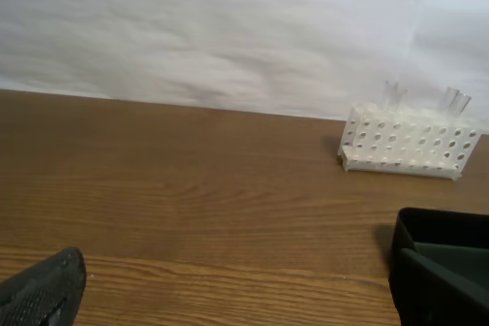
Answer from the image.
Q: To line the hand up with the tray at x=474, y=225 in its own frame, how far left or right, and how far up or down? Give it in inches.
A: right: 9.6; down: 5.7
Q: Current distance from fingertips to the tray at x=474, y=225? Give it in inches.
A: 13.8
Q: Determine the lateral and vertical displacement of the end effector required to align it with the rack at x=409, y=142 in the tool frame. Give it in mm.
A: right: 229; down: 116
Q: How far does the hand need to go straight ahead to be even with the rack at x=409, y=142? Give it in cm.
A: 35.6
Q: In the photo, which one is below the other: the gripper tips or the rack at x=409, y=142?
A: the gripper tips
